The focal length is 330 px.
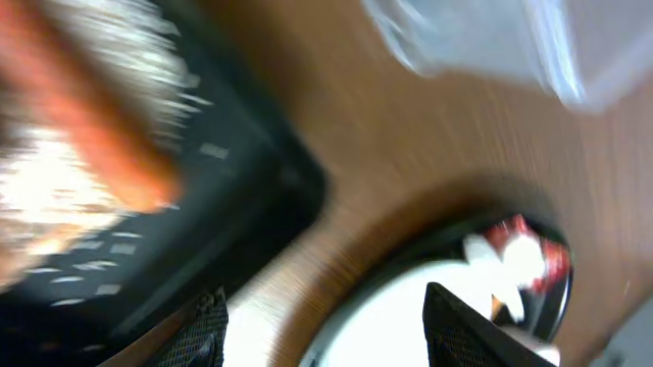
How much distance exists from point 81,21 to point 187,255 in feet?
0.416

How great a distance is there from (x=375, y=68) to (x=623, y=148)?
13.52 inches

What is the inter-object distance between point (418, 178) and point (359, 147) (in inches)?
2.44

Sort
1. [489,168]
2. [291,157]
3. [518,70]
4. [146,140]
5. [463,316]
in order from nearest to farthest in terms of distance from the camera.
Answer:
1. [463,316]
2. [146,140]
3. [291,157]
4. [518,70]
5. [489,168]

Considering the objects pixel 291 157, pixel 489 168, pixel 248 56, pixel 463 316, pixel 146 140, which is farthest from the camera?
pixel 489 168

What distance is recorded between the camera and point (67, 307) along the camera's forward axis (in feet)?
0.586

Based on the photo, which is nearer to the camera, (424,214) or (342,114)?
(342,114)

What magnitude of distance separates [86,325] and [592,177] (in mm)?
472

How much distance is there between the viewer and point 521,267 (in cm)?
30.5

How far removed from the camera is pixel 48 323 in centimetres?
17.8

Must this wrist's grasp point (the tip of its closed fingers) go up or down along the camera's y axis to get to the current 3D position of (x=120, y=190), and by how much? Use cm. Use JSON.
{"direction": "up", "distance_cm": 3.1}

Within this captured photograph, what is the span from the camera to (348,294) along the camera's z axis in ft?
0.877

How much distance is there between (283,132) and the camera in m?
0.192

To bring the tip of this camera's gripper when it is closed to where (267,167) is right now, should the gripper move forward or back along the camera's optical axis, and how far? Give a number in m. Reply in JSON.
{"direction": "forward", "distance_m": 0.101}

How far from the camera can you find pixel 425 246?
0.276 metres

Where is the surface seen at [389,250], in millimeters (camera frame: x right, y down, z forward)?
(50, 54, 269)

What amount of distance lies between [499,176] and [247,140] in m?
0.226

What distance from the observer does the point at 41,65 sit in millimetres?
118

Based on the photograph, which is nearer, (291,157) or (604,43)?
(291,157)

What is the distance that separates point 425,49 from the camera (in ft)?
0.690

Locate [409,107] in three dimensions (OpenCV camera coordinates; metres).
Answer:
(0.056, -0.052, 0.226)

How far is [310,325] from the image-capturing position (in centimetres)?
26.4

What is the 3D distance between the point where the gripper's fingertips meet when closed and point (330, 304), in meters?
0.180

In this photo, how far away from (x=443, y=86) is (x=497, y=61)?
0.050 m

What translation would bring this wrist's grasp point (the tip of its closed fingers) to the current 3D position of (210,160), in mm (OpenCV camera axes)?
(-63, -47, 86)

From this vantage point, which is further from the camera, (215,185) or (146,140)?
(215,185)

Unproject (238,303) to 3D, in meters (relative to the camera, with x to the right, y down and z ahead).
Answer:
(-0.061, 0.082, 0.227)
